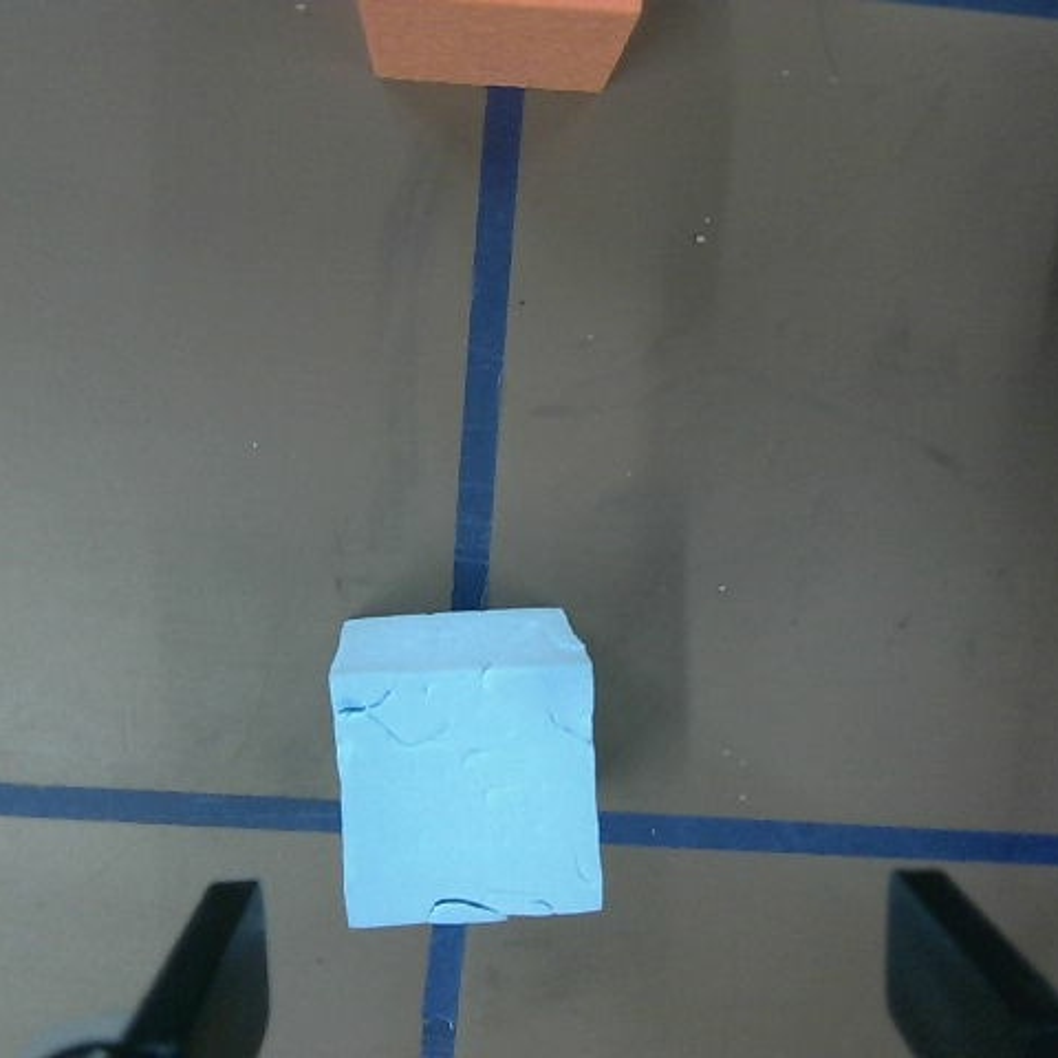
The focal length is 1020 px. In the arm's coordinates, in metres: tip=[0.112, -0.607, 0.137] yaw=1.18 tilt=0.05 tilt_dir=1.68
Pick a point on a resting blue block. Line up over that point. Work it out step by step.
Resting blue block: at (461, 710)
Where the gripper would land: (536, 764)
Offset right in the image ≈ -0.016 m
Offset up in the image ≈ 0.014 m
Image right, in the arm's axes = (cos(yaw), sin(yaw)) = (cos(1.18), sin(1.18)) = (0.381, 0.925)
Image up, in the arm's axes = (-sin(yaw), cos(yaw)) = (-0.925, 0.381)
Move = offset right × image right + offset up × image up = -0.016 × (0.381, 0.925) + 0.014 × (-0.925, 0.381) = (-0.019, -0.009) m
New position = tip + move = (0.112, -0.607) + (-0.019, -0.009) = (0.093, -0.616) m
Length of the move = √((-0.019)² + (-0.009)²) = 0.021 m
Lined up to begin with (within 0.02 m)? 0.021 ≥ 0.02, so no
